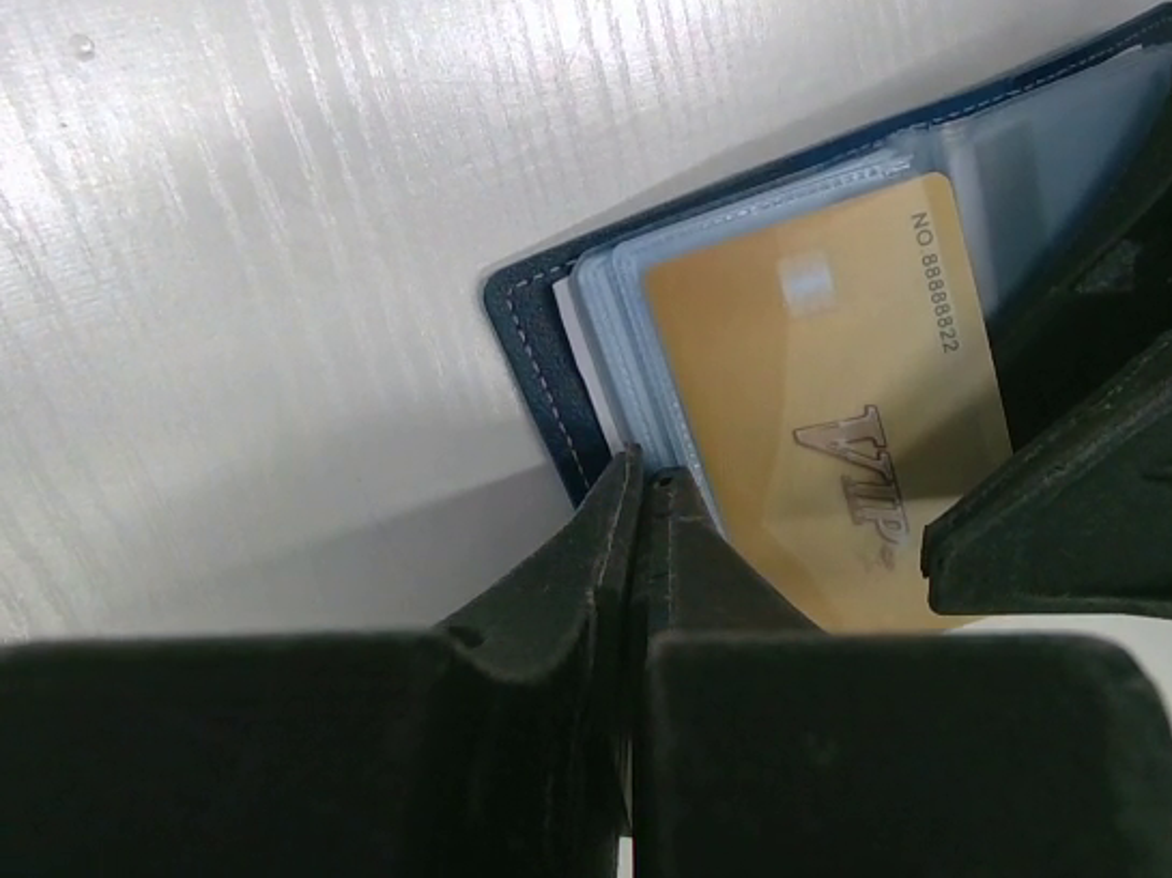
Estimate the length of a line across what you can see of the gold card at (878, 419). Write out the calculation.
Physical size ≈ 5.3 cm
Opposite edges: (709, 476), (995, 381)
Size in pixels = √((995 - 709)² + (476 - 381)²) = 301 px
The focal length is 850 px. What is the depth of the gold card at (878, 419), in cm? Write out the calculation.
Distance from the camera = focal length × physical size / size in pixels = 850 × 5.3 / 301 = 15.0 cm
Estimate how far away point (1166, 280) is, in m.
0.147
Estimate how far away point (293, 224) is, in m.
0.124
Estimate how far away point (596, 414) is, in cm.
14.6
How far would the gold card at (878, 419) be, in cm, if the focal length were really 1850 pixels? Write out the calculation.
Distance from the camera = focal length × physical size / size in pixels = 1850 × 5.3 / 301 = 32.6 cm
